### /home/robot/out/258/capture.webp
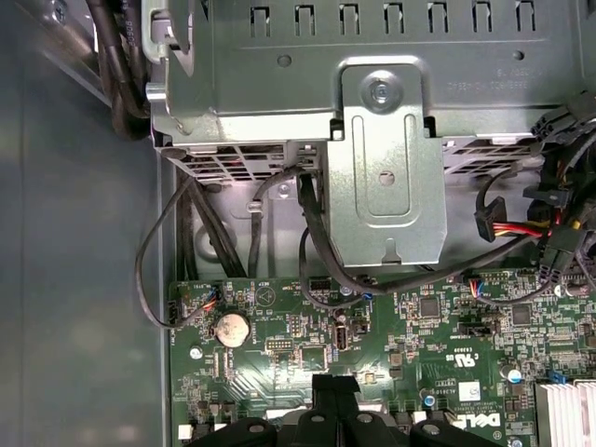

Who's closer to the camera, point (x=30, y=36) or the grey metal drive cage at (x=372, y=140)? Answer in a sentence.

Checking point (x=30, y=36) against the grey metal drive cage at (x=372, y=140), the one with less depth is point (x=30, y=36).

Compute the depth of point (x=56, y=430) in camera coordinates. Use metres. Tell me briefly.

Point (x=56, y=430) is at a depth of 0.123 meters.

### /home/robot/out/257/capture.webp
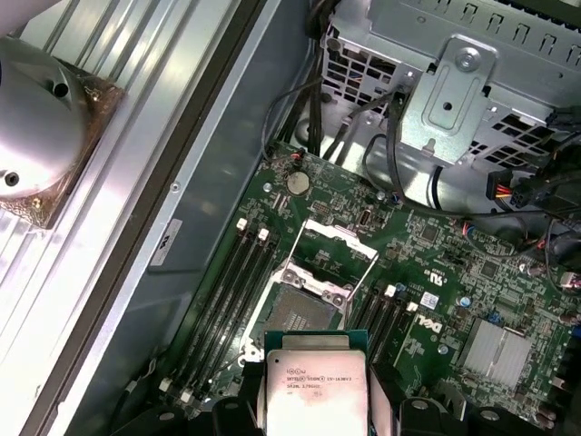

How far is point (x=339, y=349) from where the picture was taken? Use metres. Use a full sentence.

The distance between the camera and point (x=339, y=349) comes out to 0.148 meters.

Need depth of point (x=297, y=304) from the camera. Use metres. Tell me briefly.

The distance between the lens and point (x=297, y=304) is 0.308 meters.

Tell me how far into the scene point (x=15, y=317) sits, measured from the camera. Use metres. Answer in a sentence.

Relative to the camera, point (x=15, y=317) sits at a depth of 0.348 meters.

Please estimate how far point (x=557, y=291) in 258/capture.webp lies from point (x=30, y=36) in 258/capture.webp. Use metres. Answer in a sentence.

Measured in 3D, the distance from point (x=557, y=291) in 258/capture.webp to point (x=30, y=36) in 258/capture.webp is 0.294 meters.

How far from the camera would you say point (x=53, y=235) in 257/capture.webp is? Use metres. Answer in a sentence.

The range from the camera to point (x=53, y=235) in 257/capture.webp is 0.355 meters.

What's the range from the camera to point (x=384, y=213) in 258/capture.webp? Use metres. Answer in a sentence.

By my estimate, point (x=384, y=213) in 258/capture.webp is 0.151 meters from the camera.

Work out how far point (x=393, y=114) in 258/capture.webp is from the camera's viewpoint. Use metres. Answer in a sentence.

The picture puts point (x=393, y=114) in 258/capture.webp at a depth of 0.153 meters.

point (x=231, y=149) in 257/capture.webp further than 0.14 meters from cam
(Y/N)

Y

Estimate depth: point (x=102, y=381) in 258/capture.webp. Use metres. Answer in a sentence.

The z-distance from the camera to point (x=102, y=381) in 258/capture.webp is 0.154 meters.

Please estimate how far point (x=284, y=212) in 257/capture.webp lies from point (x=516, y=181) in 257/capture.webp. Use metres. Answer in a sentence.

Between point (x=284, y=212) in 257/capture.webp and point (x=516, y=181) in 257/capture.webp, the distance is 0.204 meters.

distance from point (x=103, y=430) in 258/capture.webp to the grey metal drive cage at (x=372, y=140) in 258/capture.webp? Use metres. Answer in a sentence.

A string stretched from point (x=103, y=430) in 258/capture.webp to the grey metal drive cage at (x=372, y=140) in 258/capture.webp would measure 0.166 meters.

